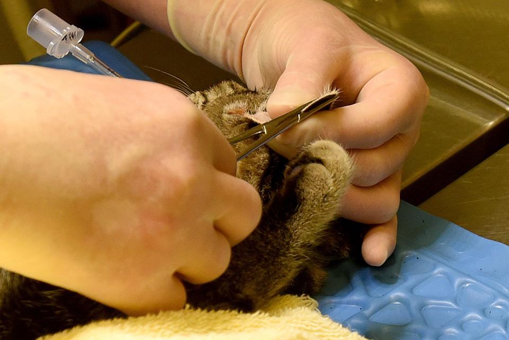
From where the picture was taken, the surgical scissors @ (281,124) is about 40.7 cm away.
